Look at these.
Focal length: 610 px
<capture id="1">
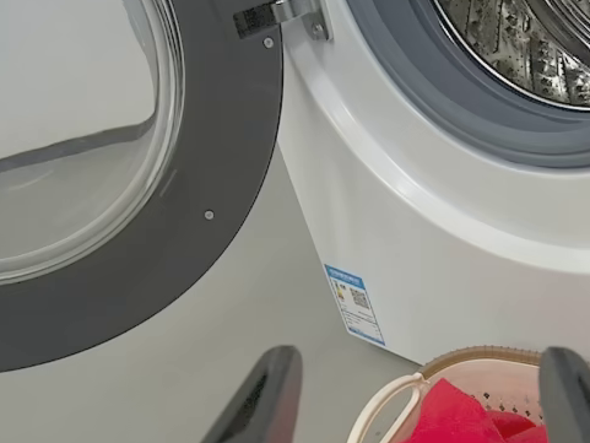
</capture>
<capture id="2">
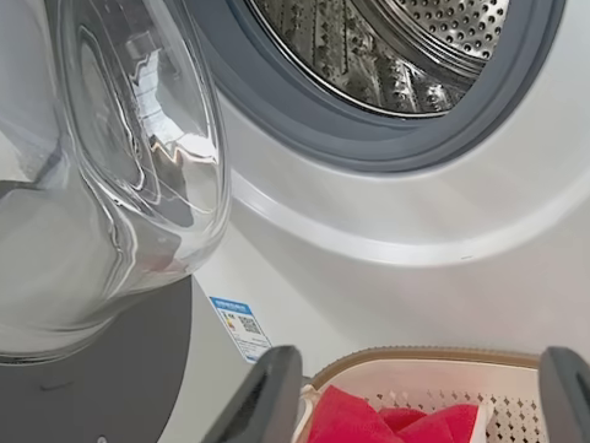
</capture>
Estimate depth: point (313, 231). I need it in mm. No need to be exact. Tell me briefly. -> About 575 mm.
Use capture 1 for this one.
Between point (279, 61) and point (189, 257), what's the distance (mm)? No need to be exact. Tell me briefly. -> Around 182 mm, point to point.
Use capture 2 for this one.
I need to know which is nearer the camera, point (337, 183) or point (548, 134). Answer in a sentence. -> The closer one is point (548, 134).
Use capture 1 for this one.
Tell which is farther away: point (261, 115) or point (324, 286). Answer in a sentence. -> The farther one is point (324, 286).
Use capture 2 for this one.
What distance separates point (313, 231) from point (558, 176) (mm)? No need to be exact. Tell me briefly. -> Close to 242 mm.
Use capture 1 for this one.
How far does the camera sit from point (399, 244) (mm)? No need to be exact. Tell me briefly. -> Roughly 602 mm.
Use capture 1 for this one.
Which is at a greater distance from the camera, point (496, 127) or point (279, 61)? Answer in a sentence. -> Point (279, 61) sits farther back.
